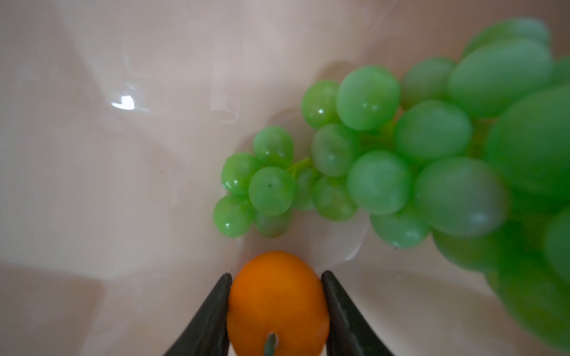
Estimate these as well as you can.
Someone sees this photo reflected in a mirror. Which half, right or left, should they look at to find the part of the fruit bowl at pixel (141, 89)? Right
Someone sees this photo reflected in a mirror. Which half, right or left, should they look at to find the part of the fruit bowl at pixel (141, 89)? Right
